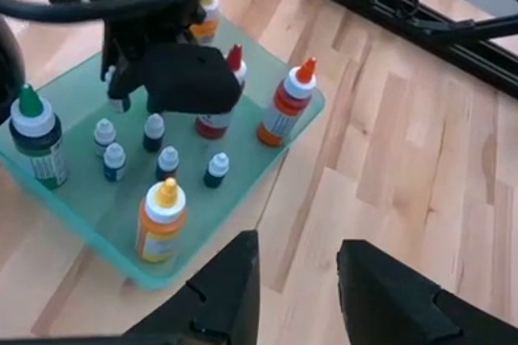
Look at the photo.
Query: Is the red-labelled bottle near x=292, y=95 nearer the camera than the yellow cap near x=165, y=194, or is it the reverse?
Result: the yellow cap
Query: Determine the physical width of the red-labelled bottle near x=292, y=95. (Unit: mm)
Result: about 32 mm
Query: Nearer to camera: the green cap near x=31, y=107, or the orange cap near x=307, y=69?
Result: the green cap
